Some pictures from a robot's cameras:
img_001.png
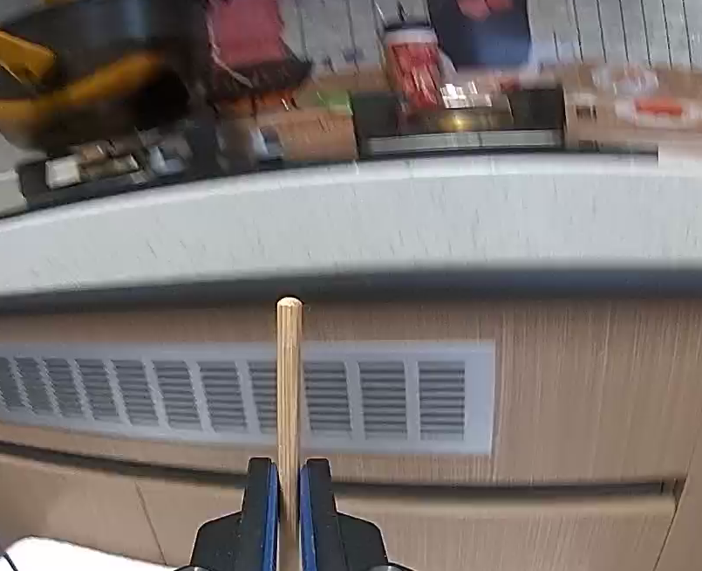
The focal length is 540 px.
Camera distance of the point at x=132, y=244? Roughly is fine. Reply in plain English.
The depth is 32 centimetres.

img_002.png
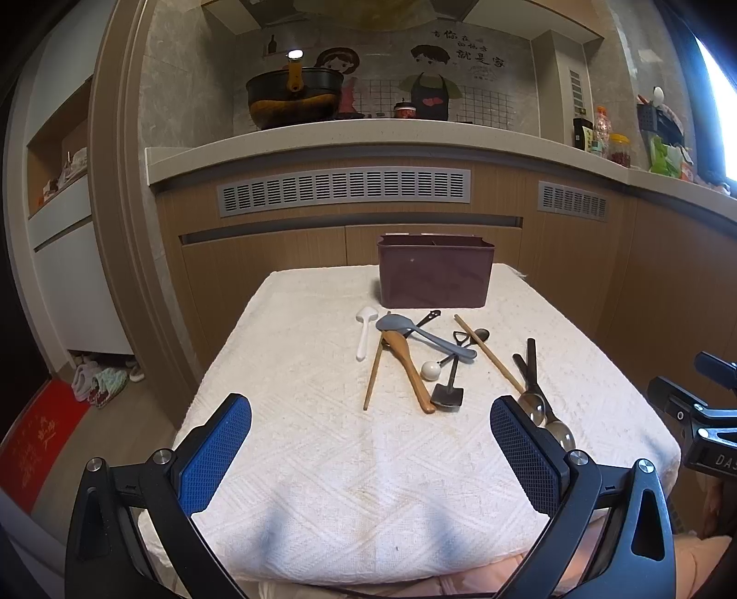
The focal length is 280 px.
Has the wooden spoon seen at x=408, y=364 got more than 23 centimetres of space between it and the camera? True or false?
True.

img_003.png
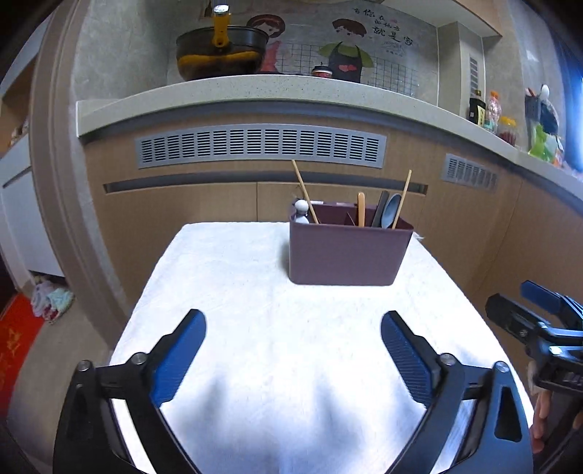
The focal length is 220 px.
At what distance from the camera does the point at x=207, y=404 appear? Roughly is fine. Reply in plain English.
17 centimetres from the camera.

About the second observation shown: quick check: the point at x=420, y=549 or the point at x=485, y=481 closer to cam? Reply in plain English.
The point at x=420, y=549 is in front.

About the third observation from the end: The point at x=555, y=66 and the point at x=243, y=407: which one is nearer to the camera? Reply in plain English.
The closer one is the point at x=243, y=407.

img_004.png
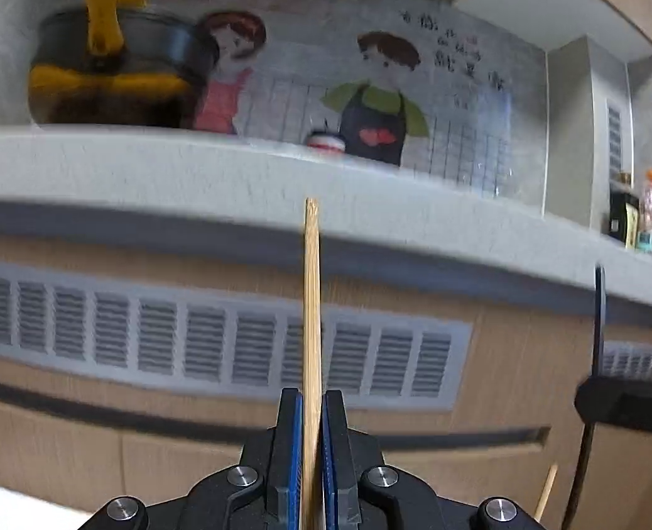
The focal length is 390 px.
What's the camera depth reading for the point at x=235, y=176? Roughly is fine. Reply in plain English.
Roughly 25 centimetres.

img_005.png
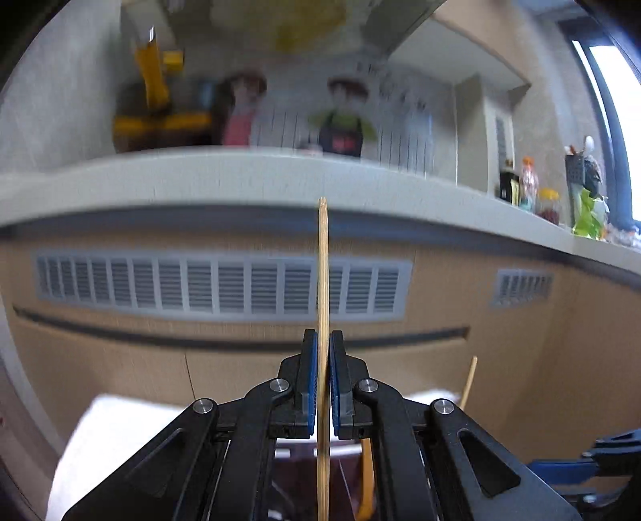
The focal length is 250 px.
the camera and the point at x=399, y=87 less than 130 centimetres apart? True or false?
True.

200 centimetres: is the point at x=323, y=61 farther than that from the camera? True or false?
False.

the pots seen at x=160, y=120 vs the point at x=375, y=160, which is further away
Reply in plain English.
Looks like the point at x=375, y=160.

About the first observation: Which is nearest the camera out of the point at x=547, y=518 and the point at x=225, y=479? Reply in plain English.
the point at x=547, y=518

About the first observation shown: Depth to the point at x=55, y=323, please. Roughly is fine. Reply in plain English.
Roughly 38 centimetres.

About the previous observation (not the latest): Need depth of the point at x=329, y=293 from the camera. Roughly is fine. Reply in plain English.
Depth: 29 centimetres.

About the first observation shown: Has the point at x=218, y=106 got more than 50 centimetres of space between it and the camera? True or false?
True.

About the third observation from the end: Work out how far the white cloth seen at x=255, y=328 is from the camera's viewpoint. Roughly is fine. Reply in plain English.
The white cloth seen at x=255, y=328 sits about 27 centimetres away.

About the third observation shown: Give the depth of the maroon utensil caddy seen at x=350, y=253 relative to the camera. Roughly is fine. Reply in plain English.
31 centimetres or so.

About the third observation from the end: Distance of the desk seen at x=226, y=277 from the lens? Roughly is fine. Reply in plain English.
The camera is 35 centimetres from the desk seen at x=226, y=277.

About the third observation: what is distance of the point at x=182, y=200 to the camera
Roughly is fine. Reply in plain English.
I'd say 49 centimetres.

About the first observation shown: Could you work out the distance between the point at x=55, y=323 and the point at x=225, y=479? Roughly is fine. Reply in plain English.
About 19 centimetres, straight-line.

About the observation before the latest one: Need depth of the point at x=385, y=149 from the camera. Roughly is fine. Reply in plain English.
88 centimetres or so.

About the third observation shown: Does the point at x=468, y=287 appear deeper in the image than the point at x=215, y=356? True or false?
True.

